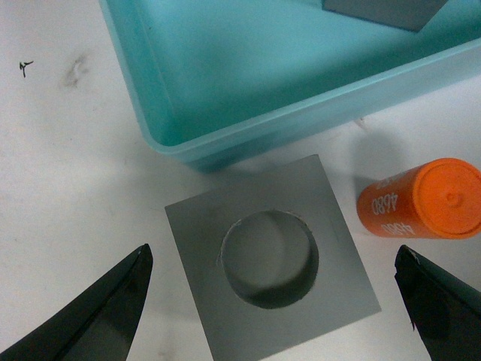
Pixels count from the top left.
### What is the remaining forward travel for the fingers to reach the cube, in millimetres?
Roughly 46mm ahead of the tips.

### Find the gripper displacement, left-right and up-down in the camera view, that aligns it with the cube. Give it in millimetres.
8mm right and 50mm down should do it.

